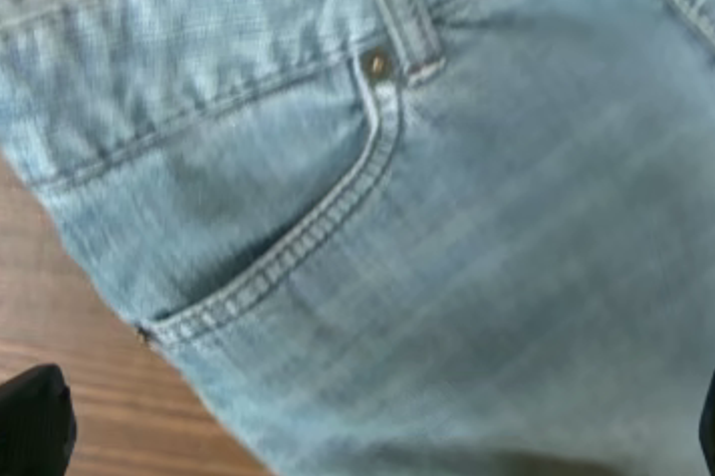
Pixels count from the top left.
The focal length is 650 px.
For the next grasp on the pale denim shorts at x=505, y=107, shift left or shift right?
Right!

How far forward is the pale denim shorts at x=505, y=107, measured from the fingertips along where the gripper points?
12.5 cm forward.

